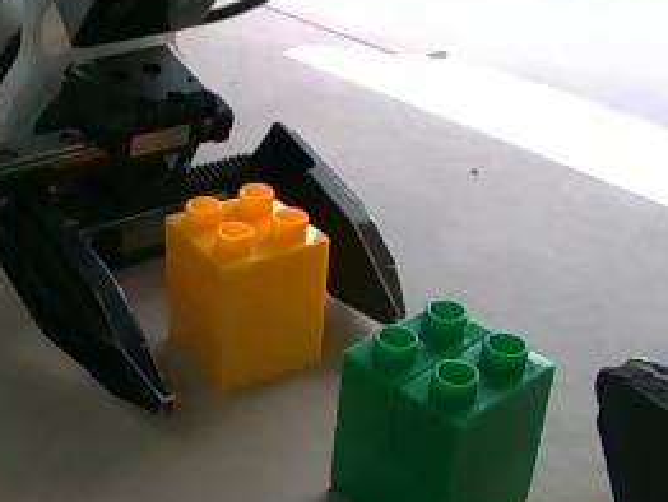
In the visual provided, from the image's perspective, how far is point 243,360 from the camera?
0.856 feet

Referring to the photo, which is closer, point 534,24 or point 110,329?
point 110,329

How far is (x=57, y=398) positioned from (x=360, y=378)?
0.277ft

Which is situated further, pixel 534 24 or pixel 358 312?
pixel 534 24

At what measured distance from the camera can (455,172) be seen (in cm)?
37.9

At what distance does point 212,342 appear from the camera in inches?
10.23

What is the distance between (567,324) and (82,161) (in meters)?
0.143

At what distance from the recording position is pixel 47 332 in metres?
0.262

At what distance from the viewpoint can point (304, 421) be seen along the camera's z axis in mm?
253

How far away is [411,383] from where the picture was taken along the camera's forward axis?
0.693 feet

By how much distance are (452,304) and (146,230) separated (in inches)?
4.19

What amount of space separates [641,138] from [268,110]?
0.478ft

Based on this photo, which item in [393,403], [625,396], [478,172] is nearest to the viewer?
[625,396]

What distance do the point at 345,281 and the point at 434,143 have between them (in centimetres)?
12.3

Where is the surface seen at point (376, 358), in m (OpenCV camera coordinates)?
(0.008, 0.023, 0.215)

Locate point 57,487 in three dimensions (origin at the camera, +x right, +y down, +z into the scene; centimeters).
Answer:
(-6.4, 5.5, 22.4)

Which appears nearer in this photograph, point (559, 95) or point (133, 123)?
point (133, 123)

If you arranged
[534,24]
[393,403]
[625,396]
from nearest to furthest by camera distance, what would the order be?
[625,396]
[393,403]
[534,24]

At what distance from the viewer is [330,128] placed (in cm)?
40.9

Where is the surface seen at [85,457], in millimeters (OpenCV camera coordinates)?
(-59, 50, 234)

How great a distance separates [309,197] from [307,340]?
0.155 ft

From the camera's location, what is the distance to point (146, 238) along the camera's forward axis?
299mm

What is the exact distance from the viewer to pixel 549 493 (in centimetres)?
23.9
